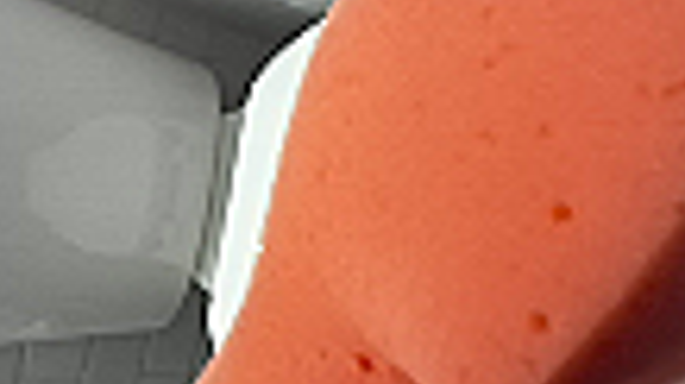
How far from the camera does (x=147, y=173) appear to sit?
609 mm

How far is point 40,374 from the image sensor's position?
0.750 m

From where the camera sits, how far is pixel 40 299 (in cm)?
58.5

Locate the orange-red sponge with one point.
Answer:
(537, 173)

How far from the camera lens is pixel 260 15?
708 mm

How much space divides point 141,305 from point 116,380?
0.216m

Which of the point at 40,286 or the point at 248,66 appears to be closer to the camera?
the point at 40,286

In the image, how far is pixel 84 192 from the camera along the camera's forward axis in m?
0.567

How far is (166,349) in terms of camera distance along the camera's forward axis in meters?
0.830

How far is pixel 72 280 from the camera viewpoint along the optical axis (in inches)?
23.17

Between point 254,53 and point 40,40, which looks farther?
point 254,53

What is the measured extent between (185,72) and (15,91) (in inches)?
7.18

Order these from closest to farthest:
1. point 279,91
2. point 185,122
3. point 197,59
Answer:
point 279,91
point 185,122
point 197,59

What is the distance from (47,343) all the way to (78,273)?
226 millimetres

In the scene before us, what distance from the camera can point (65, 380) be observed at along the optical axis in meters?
0.767

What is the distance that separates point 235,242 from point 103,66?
0.240 meters

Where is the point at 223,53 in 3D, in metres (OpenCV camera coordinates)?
(-0.173, -0.203, 0.807)

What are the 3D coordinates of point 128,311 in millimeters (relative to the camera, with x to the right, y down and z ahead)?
(-244, 137, 651)
